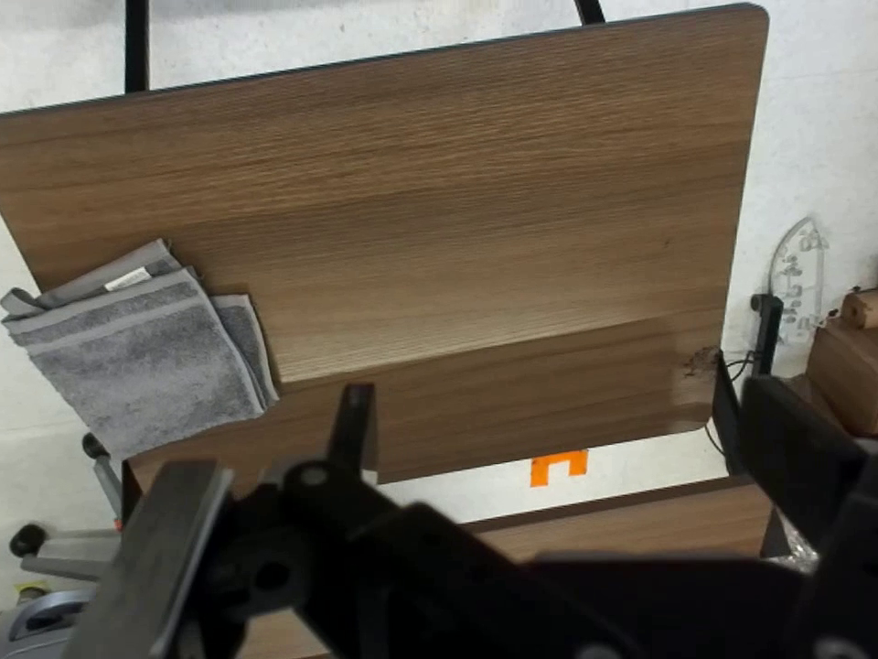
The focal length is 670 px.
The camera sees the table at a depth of 0.550 m.
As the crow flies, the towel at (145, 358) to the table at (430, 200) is 0.280 m.
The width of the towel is 0.183 m.
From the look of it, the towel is 0.579 m from the camera.
